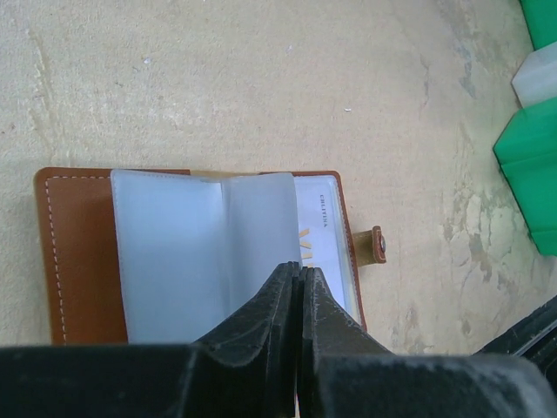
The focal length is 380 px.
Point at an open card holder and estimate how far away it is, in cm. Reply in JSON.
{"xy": [77, 252], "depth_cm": 14.1}
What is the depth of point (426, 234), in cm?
29.8
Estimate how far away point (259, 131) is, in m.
0.212
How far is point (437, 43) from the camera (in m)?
0.361
